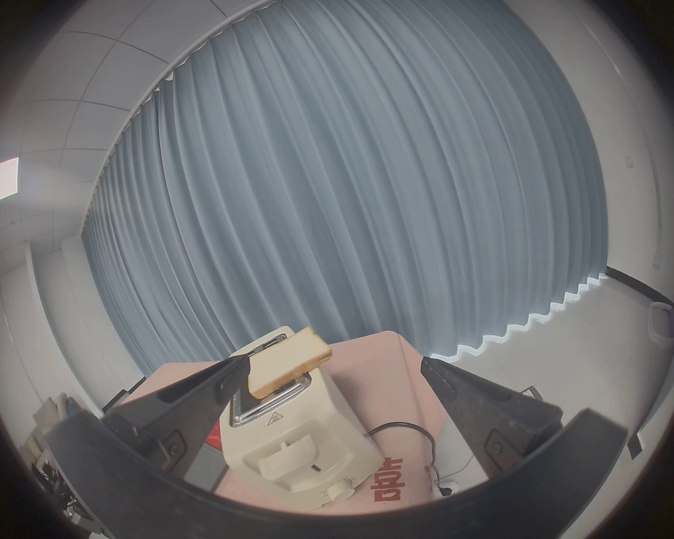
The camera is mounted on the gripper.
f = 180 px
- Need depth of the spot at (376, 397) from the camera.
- About 27.7 cm.
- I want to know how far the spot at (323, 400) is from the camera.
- About 13.6 cm.
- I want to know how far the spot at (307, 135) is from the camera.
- About 75.4 cm.
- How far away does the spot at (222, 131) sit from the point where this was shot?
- About 78.6 cm.
